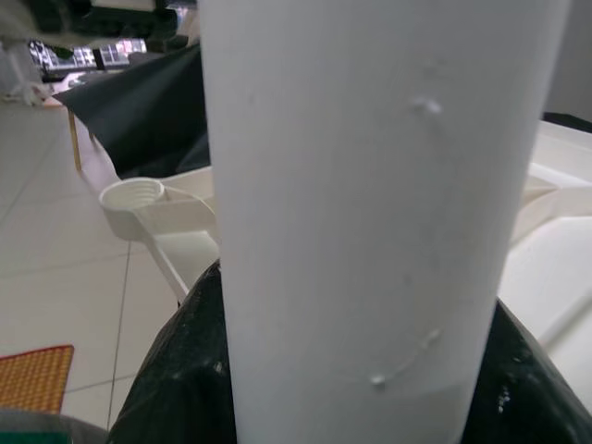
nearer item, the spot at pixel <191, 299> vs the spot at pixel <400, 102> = spot at pixel <400, 102>
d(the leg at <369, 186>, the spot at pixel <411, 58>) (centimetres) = 1.6
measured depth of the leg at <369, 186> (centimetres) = 4.9
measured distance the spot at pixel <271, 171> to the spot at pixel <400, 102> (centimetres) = 1.9
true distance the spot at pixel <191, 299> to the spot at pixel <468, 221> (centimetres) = 4.9
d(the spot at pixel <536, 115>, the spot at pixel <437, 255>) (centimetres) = 2.5
